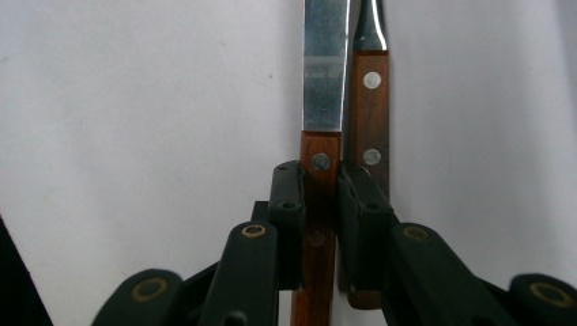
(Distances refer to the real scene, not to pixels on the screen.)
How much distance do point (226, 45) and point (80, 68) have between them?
5.8 cm

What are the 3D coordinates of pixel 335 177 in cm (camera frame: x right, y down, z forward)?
(1.5, 0.4, 9.0)

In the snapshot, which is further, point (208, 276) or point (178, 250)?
point (178, 250)

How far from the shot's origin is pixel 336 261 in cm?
10.3

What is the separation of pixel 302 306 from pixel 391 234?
0.042m

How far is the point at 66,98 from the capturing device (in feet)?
0.377

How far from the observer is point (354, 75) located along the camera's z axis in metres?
0.097

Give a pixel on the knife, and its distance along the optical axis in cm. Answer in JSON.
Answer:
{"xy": [324, 88], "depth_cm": 8.7}

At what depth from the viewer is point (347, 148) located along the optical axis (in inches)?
3.77

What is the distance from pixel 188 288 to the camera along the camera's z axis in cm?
6.2

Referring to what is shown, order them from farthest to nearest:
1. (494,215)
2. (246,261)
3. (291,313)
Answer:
1. (494,215)
2. (291,313)
3. (246,261)

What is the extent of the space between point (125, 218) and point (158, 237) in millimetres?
16

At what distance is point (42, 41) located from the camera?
0.112m

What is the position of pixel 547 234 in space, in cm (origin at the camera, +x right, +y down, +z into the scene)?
(10.4, 2.8, 11.7)

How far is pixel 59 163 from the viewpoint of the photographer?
11.9 cm

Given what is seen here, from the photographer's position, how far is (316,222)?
0.091m

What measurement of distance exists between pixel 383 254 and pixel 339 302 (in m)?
0.049

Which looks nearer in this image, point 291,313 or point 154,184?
point 291,313
